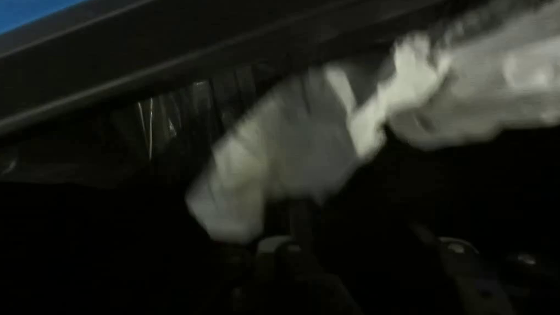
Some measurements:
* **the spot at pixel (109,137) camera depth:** 326 mm.
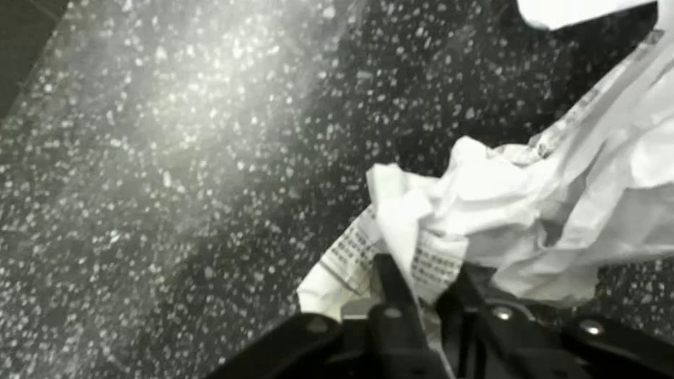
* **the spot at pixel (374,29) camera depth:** 170 mm.
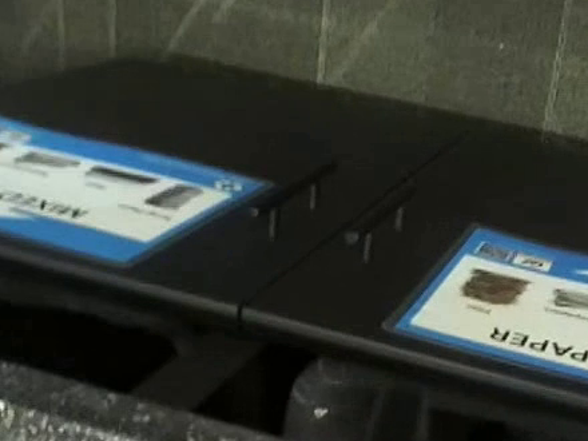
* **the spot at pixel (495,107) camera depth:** 1219 mm.
